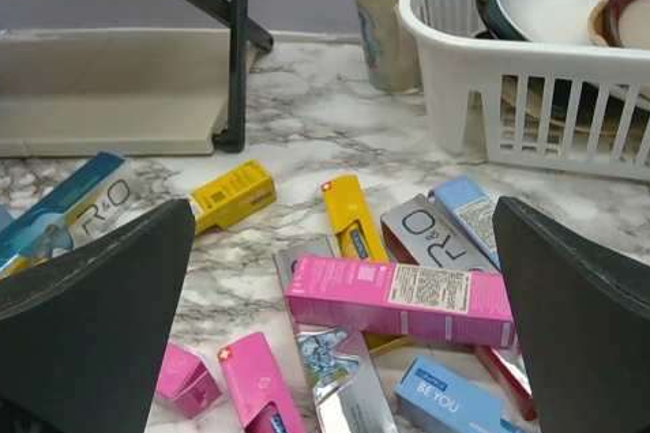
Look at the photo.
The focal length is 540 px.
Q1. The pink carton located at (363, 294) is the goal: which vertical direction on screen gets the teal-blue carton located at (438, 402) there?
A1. up

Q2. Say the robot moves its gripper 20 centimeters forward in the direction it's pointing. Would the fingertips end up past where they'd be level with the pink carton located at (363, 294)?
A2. yes

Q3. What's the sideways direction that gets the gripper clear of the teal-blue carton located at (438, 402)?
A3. left

